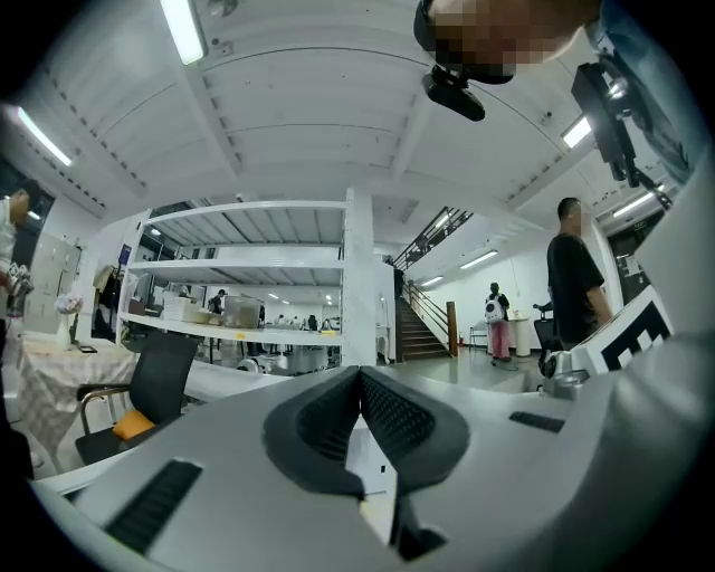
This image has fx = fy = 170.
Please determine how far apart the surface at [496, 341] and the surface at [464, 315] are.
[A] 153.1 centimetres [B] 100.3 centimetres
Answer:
A
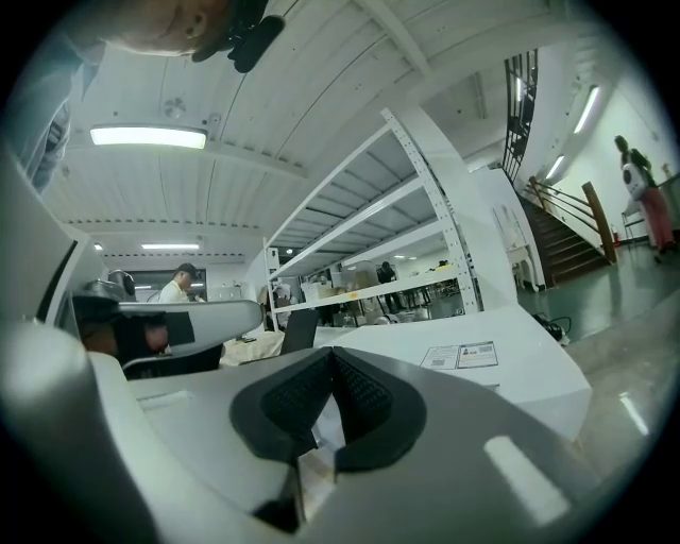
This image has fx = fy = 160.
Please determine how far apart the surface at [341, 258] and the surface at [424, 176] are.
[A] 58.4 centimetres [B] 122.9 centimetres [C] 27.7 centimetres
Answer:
B
